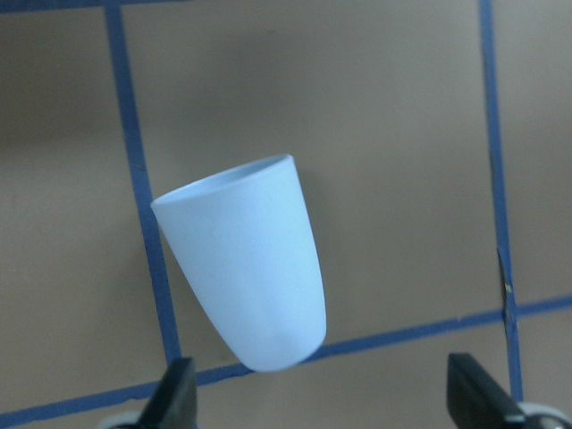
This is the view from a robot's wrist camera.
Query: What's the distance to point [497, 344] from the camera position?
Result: It's about 291mm away.
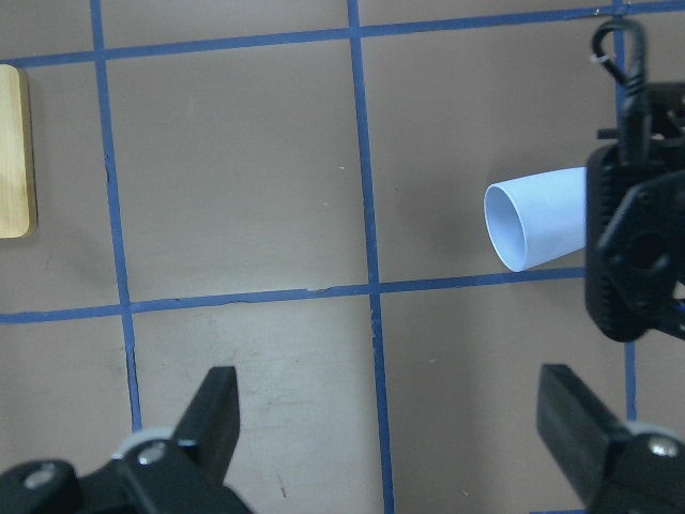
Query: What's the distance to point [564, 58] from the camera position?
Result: It's about 469mm away.
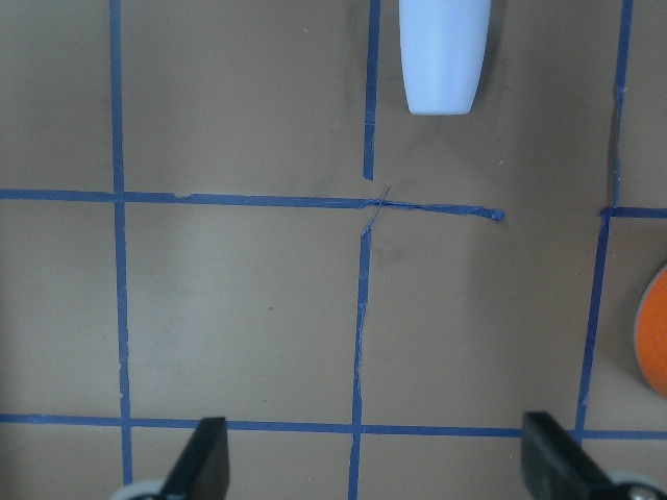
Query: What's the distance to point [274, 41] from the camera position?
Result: It's about 449mm away.
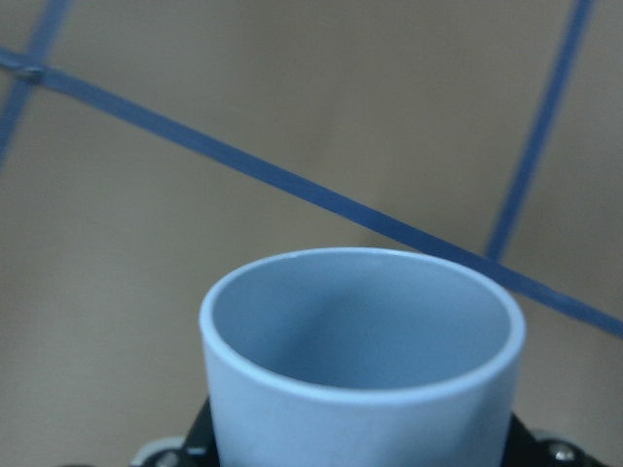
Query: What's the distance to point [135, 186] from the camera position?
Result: It's about 219mm away.
